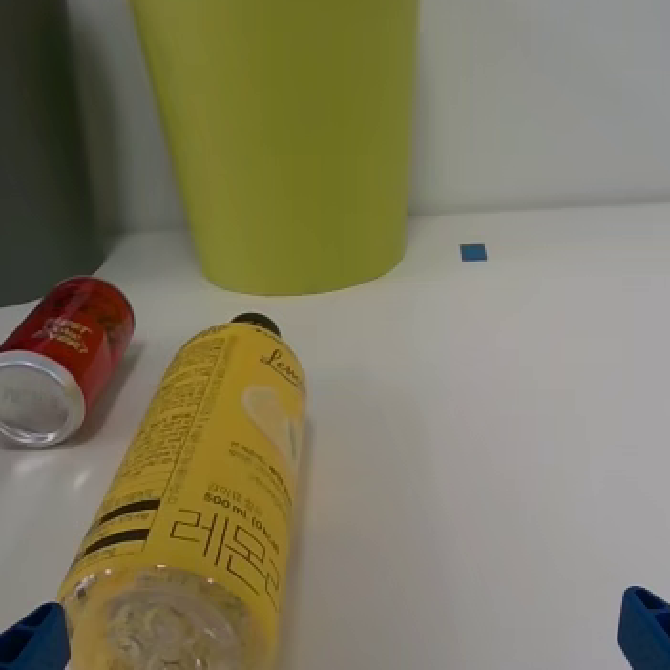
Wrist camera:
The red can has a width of 5 cm.
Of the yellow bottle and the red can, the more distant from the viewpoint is the red can.
